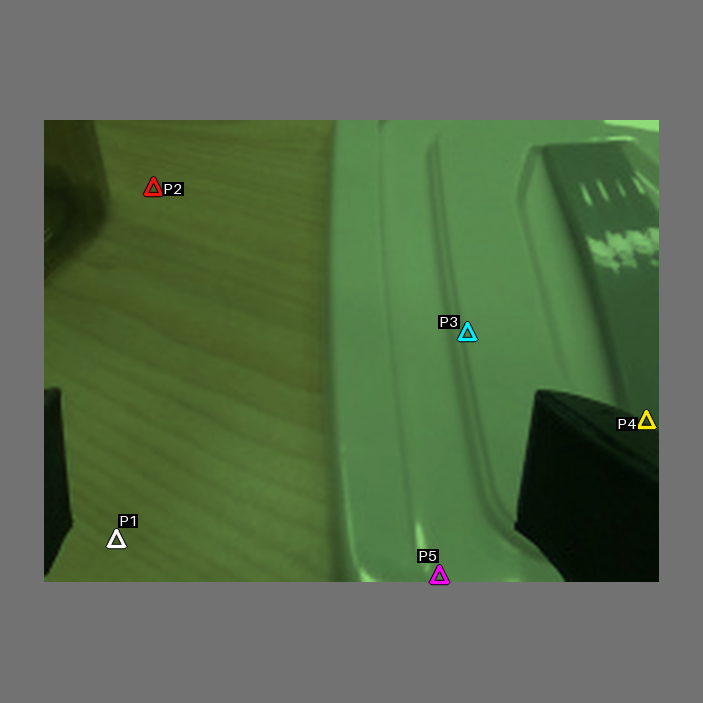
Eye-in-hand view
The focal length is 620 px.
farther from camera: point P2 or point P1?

point P2

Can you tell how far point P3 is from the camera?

18.8 cm

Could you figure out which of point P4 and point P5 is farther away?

point P4

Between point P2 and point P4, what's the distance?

18.5 cm

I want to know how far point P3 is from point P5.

7.3 cm

